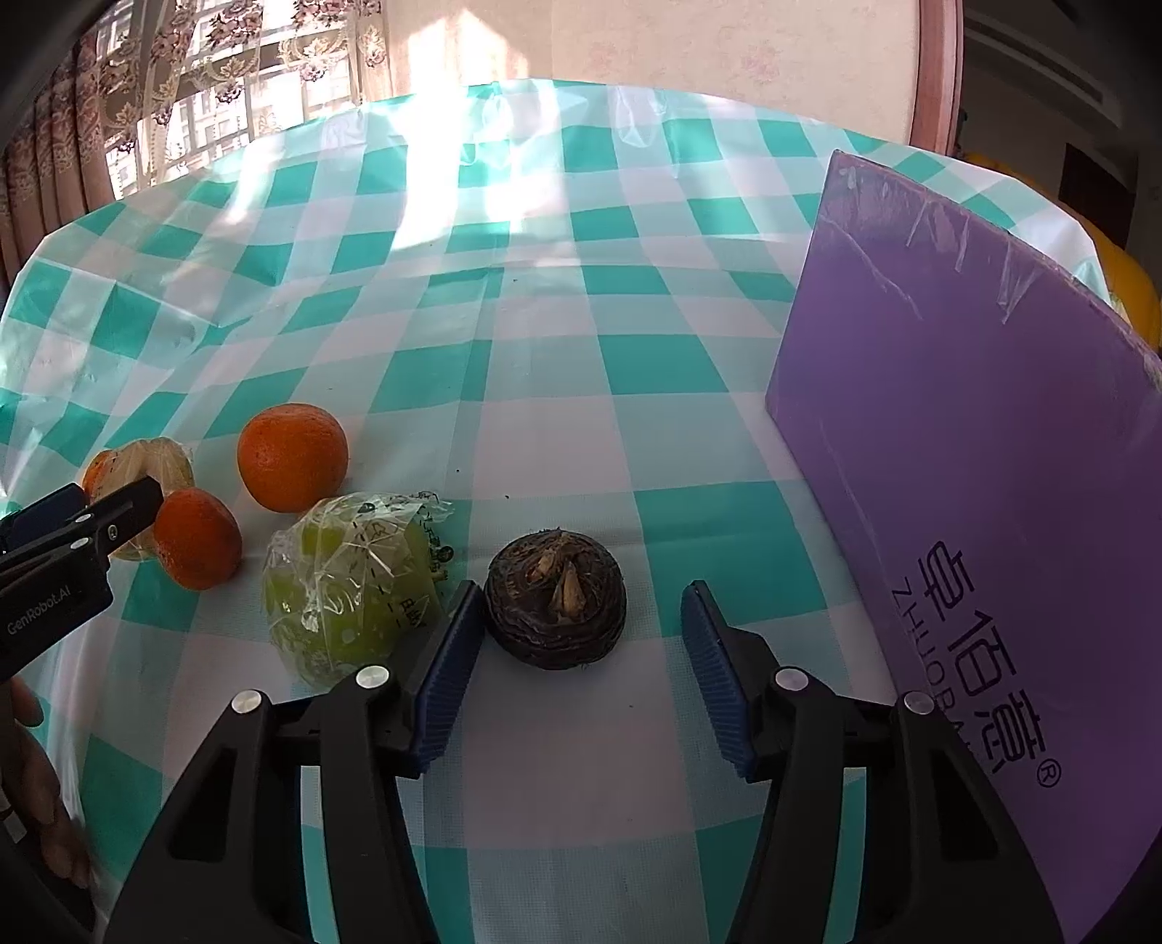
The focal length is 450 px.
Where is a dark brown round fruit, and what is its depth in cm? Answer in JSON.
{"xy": [554, 588], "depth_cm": 10.6}
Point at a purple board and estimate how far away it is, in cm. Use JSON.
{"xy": [966, 411], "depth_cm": 7.1}
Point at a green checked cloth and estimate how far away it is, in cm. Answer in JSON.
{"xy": [534, 293], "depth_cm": 27.5}
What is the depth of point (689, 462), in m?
0.170
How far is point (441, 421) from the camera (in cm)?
18.5
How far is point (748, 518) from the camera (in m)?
0.151
